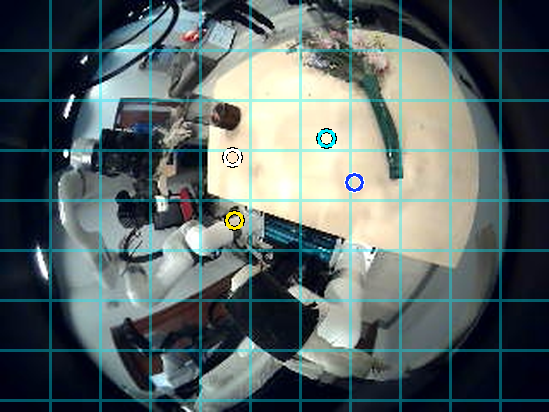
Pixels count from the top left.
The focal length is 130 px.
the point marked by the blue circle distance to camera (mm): 308
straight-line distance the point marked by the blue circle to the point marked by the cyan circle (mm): 147
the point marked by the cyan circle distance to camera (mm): 327
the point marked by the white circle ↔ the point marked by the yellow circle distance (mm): 301
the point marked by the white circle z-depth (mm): 587
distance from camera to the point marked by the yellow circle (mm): 529
